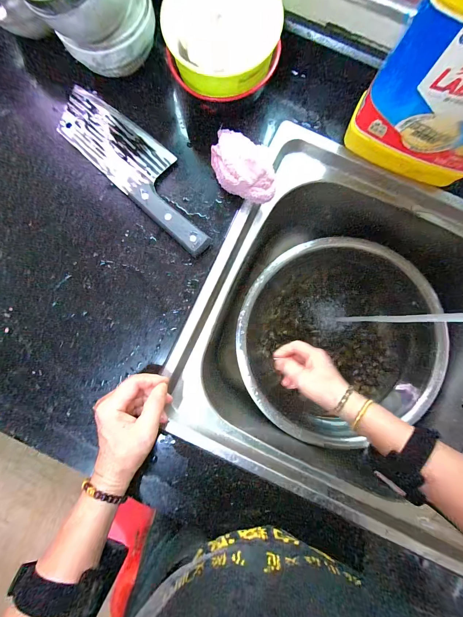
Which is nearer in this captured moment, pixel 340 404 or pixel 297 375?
pixel 340 404

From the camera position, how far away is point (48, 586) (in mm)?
220

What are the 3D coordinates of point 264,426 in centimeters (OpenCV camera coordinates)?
(5.3, 18.6, 41.2)

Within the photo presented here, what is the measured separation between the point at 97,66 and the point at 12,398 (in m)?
0.428

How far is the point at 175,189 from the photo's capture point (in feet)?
1.129

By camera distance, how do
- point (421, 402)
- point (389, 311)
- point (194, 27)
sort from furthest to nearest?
1. point (389, 311)
2. point (421, 402)
3. point (194, 27)

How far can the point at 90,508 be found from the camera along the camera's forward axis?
250mm

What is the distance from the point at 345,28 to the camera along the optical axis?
0.298 meters

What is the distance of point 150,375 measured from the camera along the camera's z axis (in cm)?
31.1

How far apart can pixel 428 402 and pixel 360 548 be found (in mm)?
238

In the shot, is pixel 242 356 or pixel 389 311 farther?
pixel 389 311

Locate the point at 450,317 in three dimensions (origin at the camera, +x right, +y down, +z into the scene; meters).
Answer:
(0.305, 0.012, 0.364)

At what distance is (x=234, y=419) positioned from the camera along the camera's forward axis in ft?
1.347

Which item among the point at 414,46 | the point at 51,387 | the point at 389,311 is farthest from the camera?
the point at 389,311

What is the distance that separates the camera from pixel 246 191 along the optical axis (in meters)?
0.310

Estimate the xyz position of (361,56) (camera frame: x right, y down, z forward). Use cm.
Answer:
(15.1, -29.2, 30.3)

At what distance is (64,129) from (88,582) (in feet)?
1.665

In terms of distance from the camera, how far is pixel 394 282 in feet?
1.494

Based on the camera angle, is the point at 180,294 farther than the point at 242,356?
No

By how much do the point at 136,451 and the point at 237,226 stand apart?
0.930 ft

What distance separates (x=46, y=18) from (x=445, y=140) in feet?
1.418

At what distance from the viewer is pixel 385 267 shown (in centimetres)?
46.0

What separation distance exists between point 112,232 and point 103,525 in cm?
32.6
